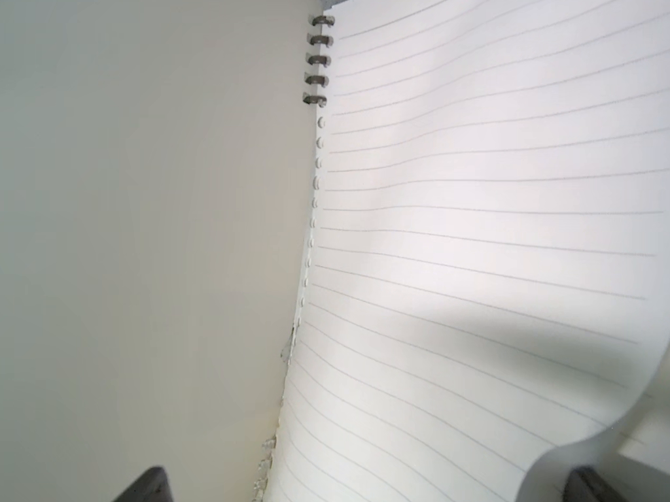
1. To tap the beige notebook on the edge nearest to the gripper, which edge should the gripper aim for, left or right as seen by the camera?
right
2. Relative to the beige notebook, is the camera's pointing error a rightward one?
yes
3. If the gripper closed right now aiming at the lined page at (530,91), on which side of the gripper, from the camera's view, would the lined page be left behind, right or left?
right
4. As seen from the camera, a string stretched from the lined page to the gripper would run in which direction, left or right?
left
